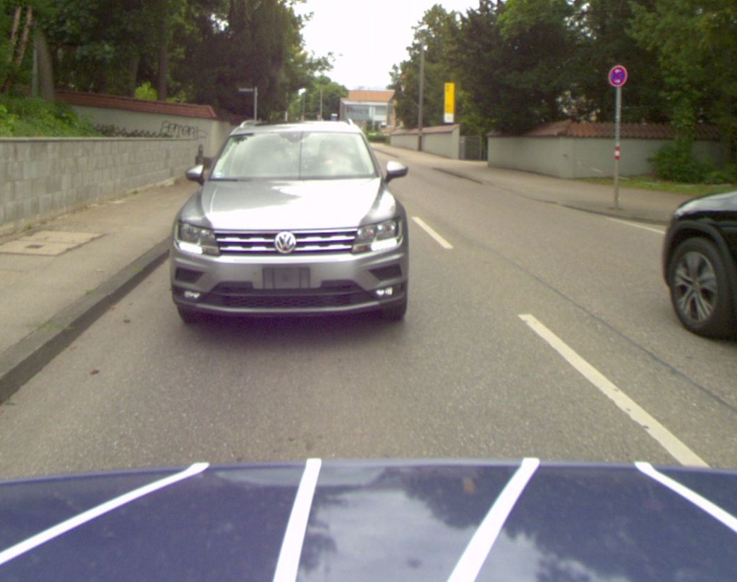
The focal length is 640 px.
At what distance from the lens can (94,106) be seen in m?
20.7

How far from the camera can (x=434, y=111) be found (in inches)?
2179

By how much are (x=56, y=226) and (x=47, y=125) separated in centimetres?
572

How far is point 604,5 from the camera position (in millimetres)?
25758

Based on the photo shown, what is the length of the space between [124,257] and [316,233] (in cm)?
408

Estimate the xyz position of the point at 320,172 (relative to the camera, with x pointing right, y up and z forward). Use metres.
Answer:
(-0.50, 1.20, 6.39)

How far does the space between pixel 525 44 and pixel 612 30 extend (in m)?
3.56

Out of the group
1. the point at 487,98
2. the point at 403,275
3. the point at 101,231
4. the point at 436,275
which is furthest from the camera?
the point at 487,98

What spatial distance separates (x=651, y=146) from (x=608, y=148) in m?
1.55

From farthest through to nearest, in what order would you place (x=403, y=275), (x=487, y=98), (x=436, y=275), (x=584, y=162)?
(x=487, y=98), (x=584, y=162), (x=436, y=275), (x=403, y=275)

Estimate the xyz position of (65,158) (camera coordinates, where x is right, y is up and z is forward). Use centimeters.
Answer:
(-474, 201, 944)

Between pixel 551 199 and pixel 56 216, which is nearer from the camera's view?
pixel 56 216

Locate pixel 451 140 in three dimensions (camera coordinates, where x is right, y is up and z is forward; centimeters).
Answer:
(513, 955, 4011)

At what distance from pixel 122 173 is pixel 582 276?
9.02 meters

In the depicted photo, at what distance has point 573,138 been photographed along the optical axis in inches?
873

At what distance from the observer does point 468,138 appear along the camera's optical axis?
134ft

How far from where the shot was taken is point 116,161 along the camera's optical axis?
11911mm

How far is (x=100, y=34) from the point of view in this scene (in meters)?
16.5

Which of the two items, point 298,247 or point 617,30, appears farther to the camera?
point 617,30

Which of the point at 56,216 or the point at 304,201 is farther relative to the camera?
the point at 56,216

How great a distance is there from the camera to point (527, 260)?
329 inches

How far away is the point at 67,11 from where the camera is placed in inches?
596

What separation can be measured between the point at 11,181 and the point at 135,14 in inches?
393
